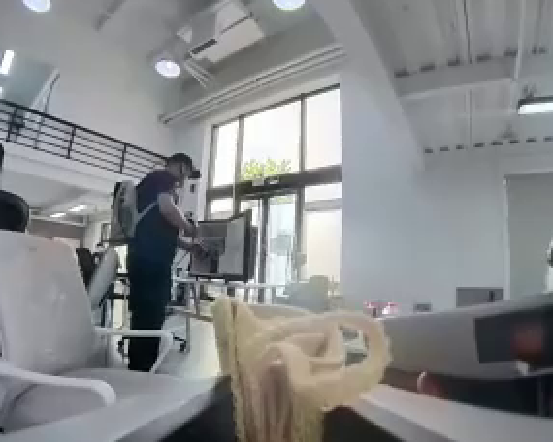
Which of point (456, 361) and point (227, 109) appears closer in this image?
point (456, 361)

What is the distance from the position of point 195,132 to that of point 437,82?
17.587ft

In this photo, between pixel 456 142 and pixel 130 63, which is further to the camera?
pixel 130 63

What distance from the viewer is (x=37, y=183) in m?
4.41

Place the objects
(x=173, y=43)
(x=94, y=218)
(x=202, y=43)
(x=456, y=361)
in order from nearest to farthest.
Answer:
(x=456, y=361) → (x=202, y=43) → (x=173, y=43) → (x=94, y=218)

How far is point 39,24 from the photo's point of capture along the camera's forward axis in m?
3.89

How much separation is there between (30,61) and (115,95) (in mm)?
1840

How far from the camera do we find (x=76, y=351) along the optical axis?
79.9 centimetres

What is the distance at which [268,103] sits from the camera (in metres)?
5.74

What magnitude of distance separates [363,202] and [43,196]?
6026 mm

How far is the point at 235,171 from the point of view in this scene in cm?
602.6

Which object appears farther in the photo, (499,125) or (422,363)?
(499,125)

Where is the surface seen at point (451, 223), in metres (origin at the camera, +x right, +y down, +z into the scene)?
(2.362, 0.025, 3.665)

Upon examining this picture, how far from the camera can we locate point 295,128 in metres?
5.42

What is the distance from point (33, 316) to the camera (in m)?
0.63

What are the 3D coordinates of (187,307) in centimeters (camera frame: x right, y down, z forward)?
(-80.9, 78.5, 252.9)

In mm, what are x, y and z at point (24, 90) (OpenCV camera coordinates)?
(-4615, -2480, 4152)

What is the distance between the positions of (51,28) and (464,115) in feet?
22.28

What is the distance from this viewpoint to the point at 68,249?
3.002 feet

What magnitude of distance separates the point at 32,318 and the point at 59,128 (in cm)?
557.9

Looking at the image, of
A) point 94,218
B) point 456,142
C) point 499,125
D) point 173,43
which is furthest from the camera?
point 94,218

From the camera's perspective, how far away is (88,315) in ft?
2.90

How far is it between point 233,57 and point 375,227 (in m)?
4.42
